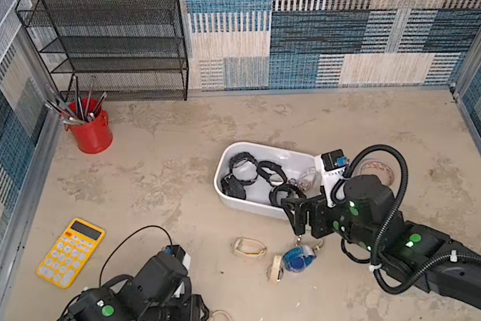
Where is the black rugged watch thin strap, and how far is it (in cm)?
(243, 166), 106.8 cm
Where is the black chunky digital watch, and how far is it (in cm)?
(231, 187), 96.2 cm
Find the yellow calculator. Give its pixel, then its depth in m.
(71, 255), 0.915 m
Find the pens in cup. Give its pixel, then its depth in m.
(76, 113), 1.067 m
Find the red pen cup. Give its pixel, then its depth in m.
(95, 136), 1.103 m
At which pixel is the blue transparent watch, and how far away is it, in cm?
(296, 259), 85.4 cm
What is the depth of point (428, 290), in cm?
58.2
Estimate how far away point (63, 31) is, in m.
1.102
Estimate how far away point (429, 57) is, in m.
1.190
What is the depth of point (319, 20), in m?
1.097
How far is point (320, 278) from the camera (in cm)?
89.1
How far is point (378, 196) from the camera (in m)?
0.603
